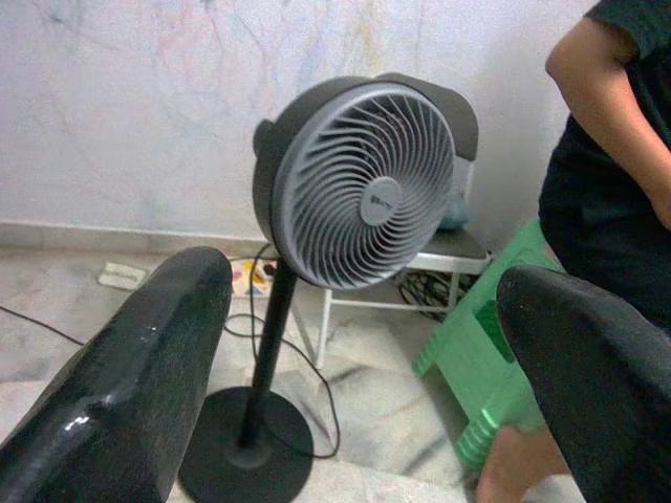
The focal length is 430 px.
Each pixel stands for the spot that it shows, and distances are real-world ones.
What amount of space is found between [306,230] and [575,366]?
1.349 ft

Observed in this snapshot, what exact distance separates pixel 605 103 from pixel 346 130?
1.639ft

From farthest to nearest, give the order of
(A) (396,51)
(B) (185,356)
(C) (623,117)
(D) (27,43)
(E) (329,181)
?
(A) (396,51)
(D) (27,43)
(C) (623,117)
(E) (329,181)
(B) (185,356)

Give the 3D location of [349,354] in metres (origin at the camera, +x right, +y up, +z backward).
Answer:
(0.031, -0.287, -1.204)

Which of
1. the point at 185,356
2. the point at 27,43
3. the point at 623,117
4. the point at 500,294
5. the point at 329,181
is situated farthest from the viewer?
the point at 27,43

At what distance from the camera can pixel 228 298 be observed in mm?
99

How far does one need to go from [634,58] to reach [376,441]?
2.964 ft

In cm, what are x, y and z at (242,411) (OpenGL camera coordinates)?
(-21.1, -34.9, -93.8)

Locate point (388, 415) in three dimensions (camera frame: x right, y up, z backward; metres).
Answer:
(0.125, -0.409, -1.071)

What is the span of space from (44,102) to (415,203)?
3.224 ft

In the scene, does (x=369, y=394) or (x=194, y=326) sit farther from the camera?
(x=369, y=394)

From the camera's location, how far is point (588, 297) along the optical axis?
7.6 cm

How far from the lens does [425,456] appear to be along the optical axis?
1007 mm

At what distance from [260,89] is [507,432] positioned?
1.031 meters

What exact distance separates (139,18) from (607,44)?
3.175ft

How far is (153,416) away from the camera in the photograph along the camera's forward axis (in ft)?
0.203

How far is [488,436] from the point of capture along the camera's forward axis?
95.5 cm

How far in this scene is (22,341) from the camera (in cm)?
95.7

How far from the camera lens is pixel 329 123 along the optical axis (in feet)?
1.403

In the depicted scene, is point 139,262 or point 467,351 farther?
point 139,262

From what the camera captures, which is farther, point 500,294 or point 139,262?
point 139,262

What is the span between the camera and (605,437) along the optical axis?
0.066 meters

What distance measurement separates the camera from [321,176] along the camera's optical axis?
451 mm
